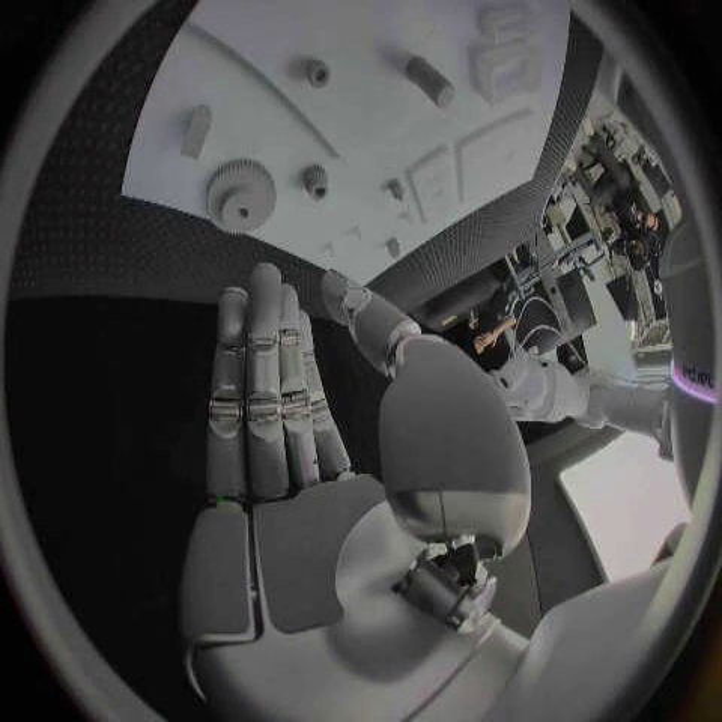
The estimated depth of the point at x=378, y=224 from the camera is 0.254 meters.
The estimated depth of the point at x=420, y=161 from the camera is 0.172 meters.
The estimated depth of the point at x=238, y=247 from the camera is 0.192 meters.
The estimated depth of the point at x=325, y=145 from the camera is 0.131 meters.
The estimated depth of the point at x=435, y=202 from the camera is 0.235 meters.
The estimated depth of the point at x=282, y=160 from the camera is 0.129 meters.
